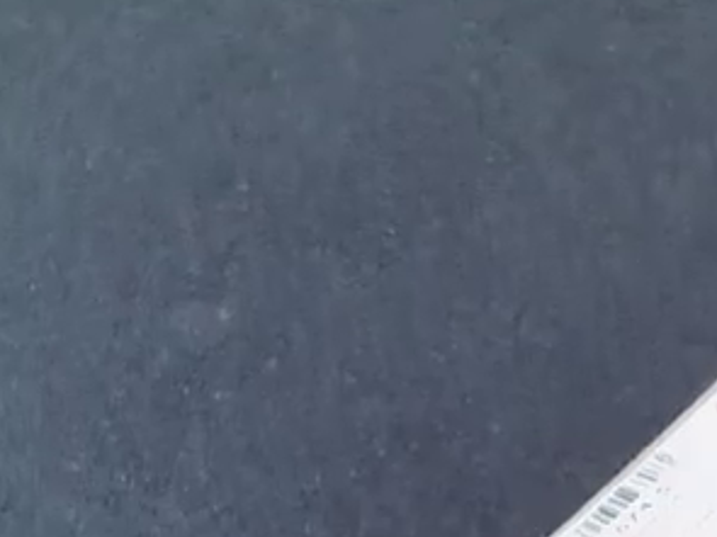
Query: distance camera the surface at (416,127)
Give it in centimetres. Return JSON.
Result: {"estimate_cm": 35.3}
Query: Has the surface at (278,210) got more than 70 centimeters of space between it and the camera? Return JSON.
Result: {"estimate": false}
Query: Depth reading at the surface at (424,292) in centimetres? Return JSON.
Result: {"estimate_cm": 33.6}
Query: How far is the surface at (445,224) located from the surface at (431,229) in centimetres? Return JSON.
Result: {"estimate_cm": 0.4}
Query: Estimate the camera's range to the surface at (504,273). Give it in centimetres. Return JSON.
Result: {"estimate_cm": 33.7}
